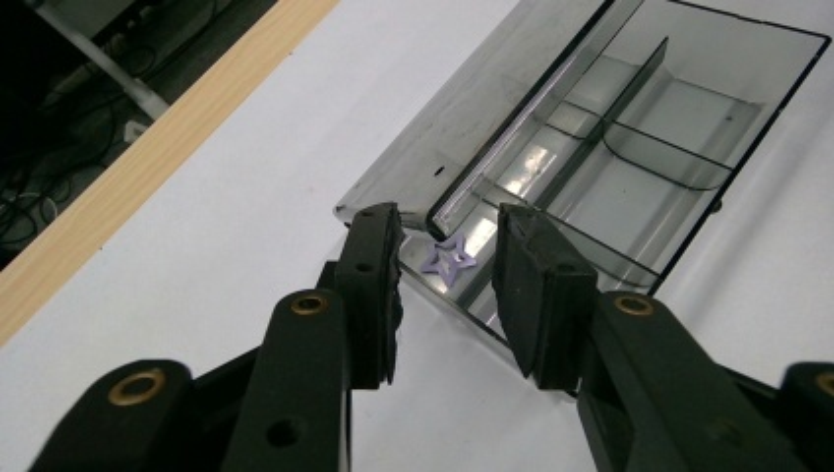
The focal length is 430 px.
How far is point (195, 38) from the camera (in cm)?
160.1
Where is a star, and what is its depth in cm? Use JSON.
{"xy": [447, 260], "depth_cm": 22.4}
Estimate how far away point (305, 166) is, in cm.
28.2
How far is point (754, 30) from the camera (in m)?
0.190
